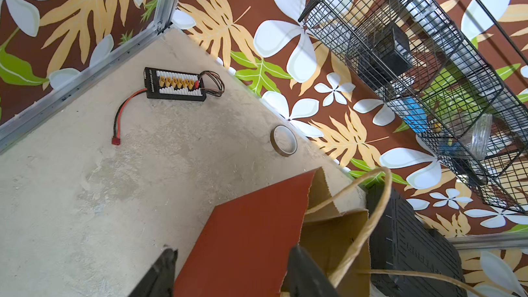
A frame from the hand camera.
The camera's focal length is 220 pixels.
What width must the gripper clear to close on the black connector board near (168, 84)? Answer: About 6.7 cm.
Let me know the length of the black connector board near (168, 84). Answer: It comes to about 13.6 cm.
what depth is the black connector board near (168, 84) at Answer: 50.0 cm or so.
